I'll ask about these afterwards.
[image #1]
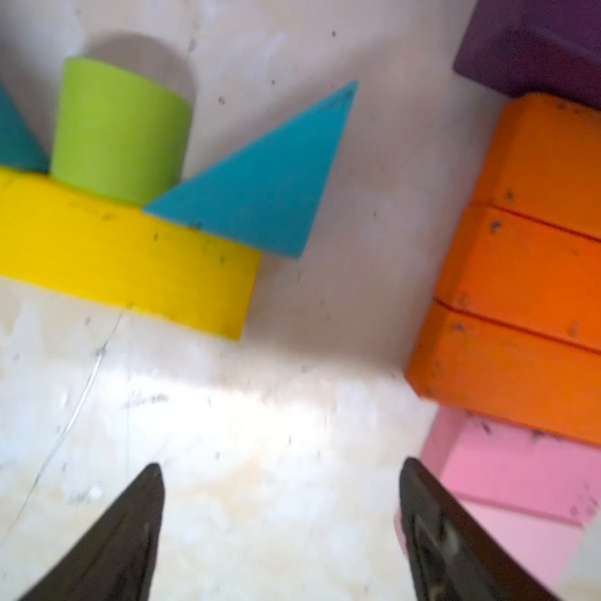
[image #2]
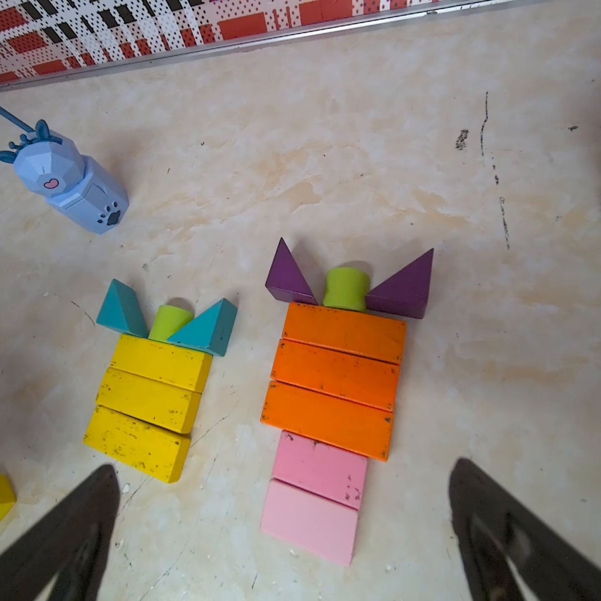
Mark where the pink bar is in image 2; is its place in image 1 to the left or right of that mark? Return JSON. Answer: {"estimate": "right"}
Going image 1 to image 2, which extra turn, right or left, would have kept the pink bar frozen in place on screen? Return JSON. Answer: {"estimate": "left"}
